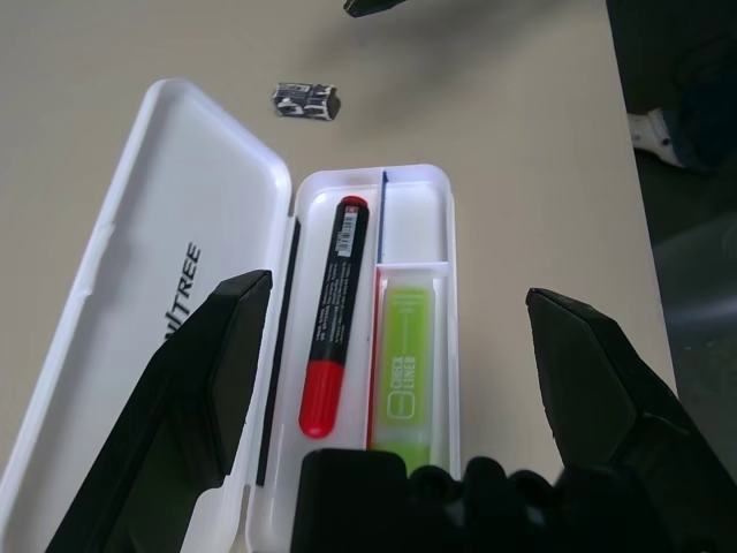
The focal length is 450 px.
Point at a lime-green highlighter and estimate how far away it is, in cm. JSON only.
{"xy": [403, 379], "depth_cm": 19.6}
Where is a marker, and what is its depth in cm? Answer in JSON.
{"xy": [326, 365], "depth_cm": 20.2}
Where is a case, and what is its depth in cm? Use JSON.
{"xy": [198, 183], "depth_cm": 20.3}
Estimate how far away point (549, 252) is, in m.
0.226
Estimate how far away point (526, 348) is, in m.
0.208
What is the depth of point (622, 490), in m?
0.061
